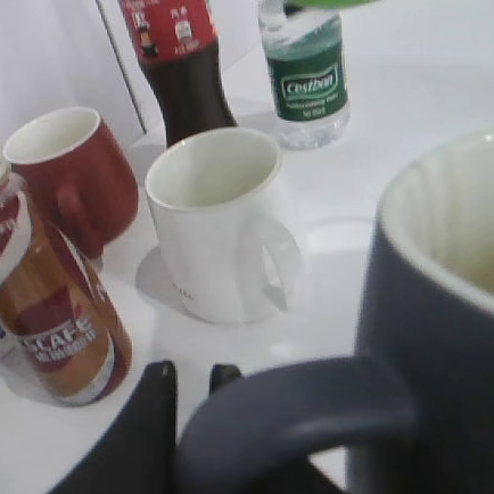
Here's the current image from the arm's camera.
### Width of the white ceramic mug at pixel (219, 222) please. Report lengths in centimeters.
7.1 cm

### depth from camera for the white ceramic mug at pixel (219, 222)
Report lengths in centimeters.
29.3 cm

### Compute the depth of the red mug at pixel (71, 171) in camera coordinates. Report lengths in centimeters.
39.8 cm

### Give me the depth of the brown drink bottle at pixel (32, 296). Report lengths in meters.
0.276 m

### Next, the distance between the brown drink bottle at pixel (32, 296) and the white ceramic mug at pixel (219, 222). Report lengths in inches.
4.0 in

